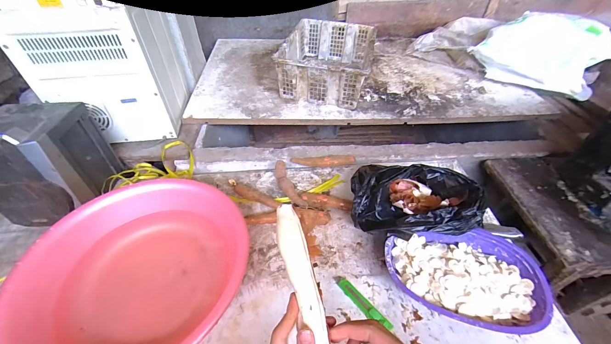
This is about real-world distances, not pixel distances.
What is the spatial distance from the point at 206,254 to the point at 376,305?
38.7 cm

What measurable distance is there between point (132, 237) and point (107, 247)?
49mm

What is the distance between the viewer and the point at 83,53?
695 mm

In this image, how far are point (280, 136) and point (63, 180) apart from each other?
125.5cm

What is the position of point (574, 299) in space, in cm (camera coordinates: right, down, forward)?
(93.6, 44.4, 95.3)

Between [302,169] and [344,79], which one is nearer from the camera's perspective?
[302,169]

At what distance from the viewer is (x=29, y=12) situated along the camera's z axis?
2.033ft

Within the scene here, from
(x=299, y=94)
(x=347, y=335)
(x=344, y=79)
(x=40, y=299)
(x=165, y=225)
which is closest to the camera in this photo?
(x=347, y=335)

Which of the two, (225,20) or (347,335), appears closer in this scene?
(347,335)

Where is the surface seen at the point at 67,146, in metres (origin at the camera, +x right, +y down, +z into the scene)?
(-0.555, -0.058, 0.637)

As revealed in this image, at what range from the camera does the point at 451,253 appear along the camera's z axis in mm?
606

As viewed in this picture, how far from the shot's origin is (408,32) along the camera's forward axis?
5.173 ft

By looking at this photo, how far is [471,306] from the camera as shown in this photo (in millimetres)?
514

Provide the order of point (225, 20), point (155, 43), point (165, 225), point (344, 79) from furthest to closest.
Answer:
point (225, 20)
point (344, 79)
point (155, 43)
point (165, 225)

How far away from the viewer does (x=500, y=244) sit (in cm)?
60.6

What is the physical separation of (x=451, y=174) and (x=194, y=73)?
102.7 cm

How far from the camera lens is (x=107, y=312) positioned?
1.739 ft

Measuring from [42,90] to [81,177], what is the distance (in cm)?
29.3

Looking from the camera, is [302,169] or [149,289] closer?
[149,289]

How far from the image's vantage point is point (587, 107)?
141.7cm

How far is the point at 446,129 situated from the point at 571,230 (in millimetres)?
983

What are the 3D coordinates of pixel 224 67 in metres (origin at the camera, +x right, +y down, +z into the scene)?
(-0.367, -0.475, 1.243)

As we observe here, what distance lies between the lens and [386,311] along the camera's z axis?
56.1 centimetres
